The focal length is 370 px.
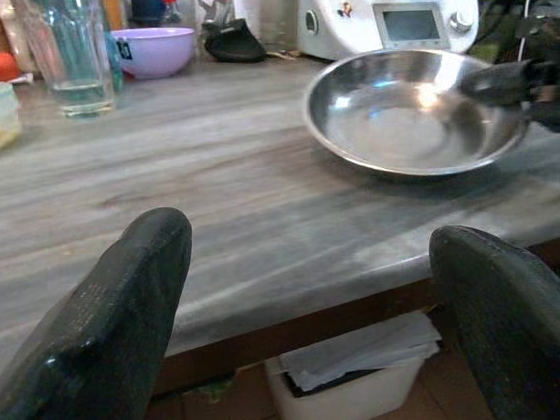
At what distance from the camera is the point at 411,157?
257 millimetres

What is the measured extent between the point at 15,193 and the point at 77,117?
162 millimetres

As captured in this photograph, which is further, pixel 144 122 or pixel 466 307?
pixel 144 122

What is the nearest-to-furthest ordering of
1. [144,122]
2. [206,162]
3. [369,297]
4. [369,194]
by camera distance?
1. [369,297]
2. [369,194]
3. [206,162]
4. [144,122]

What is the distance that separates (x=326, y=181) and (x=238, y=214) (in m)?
0.064

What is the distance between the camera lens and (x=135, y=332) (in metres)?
0.066

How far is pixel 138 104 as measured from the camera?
0.411m

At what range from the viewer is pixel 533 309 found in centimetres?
6.3

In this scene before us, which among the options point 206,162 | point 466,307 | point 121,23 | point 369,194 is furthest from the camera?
point 121,23

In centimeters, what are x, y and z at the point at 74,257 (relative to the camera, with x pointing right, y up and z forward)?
(-9.8, -2.2, 17.8)

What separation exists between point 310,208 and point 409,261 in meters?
0.062

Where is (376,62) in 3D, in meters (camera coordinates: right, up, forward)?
(0.079, 0.121, 0.302)

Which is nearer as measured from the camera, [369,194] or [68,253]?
[68,253]

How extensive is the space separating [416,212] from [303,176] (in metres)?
0.075

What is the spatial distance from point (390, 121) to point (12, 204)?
0.265 m

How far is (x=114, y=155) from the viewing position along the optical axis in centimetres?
29.1

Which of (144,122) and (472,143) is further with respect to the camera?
(144,122)

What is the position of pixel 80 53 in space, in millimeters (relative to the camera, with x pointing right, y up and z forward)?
(-202, 159, 377)

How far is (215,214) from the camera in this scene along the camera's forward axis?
0.683 feet

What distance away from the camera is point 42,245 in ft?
0.613

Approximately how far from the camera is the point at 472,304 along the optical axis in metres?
0.080

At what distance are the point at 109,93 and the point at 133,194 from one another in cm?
22.6

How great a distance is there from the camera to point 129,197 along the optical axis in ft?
0.751
